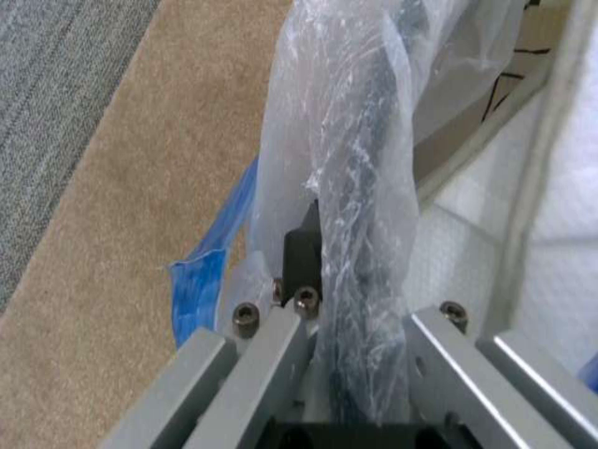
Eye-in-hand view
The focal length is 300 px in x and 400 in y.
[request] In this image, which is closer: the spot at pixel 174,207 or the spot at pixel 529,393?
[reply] The spot at pixel 529,393.
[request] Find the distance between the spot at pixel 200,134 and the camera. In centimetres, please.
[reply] 40.9 cm.
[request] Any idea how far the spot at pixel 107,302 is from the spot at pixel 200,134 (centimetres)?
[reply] 19.7 cm.
